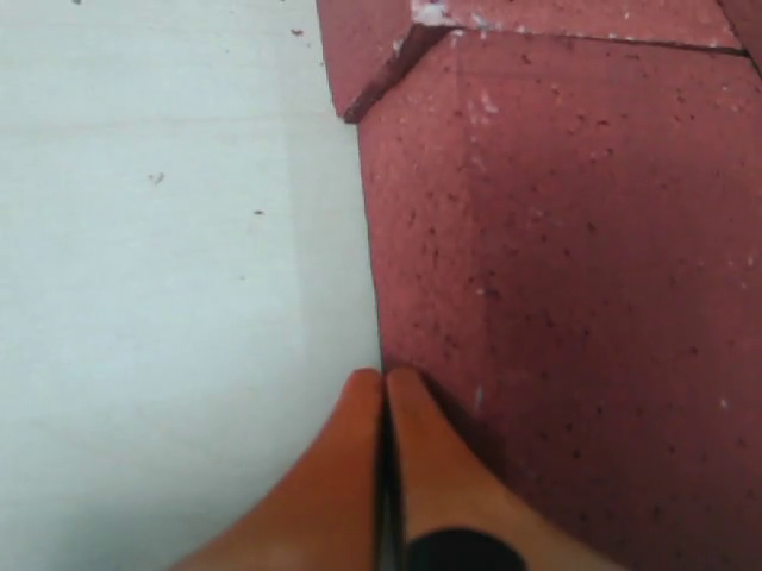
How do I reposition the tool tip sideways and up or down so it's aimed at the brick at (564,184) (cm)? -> About 3.2 centimetres right and 4.7 centimetres up.
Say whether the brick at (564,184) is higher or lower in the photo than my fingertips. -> In the photo, the brick at (564,184) appears higher than the fingertips.
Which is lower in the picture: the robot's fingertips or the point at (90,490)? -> The point at (90,490) is lower in the picture.
